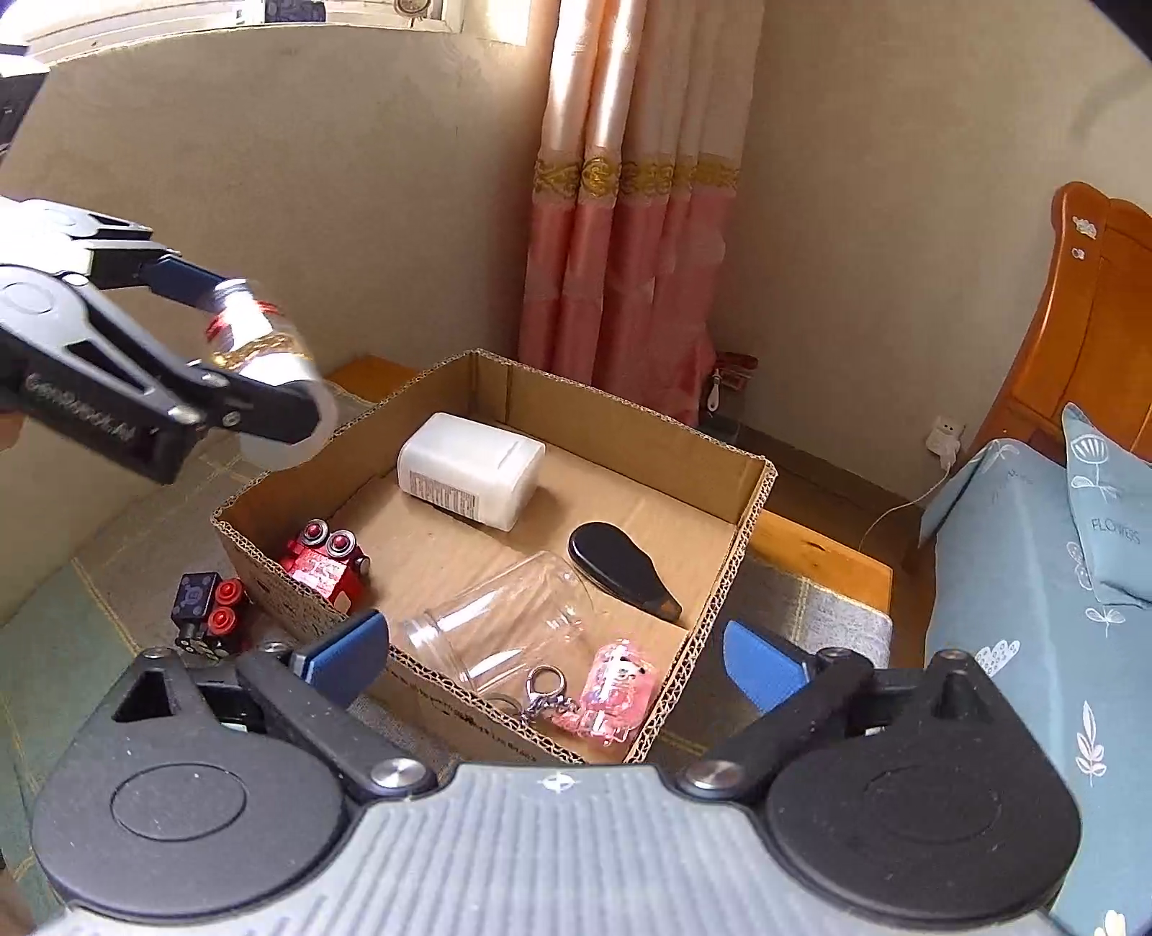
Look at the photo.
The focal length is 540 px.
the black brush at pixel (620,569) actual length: 9 centimeters
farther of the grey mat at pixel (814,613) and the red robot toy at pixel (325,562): the grey mat
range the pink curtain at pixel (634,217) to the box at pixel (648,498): 45 centimeters
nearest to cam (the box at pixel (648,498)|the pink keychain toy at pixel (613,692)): the pink keychain toy
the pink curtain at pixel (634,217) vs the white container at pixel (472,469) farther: the pink curtain
